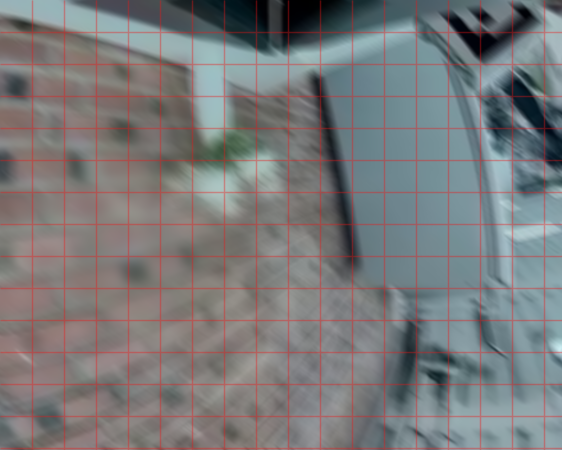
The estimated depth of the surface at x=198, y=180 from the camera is 37 centimeters.
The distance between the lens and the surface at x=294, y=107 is 80 centimeters.
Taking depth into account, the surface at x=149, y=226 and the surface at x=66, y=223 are 13 centimeters apart.
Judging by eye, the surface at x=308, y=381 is 72 centimeters from the camera.
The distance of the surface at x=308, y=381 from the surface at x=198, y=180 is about 70 centimeters.
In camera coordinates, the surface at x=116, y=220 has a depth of 33 centimeters.
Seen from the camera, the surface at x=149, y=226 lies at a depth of 38 centimeters.
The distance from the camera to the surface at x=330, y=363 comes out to 84 centimeters.
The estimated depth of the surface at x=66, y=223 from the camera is 27 centimeters.
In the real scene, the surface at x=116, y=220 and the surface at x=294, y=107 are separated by 70 centimeters, point to point.
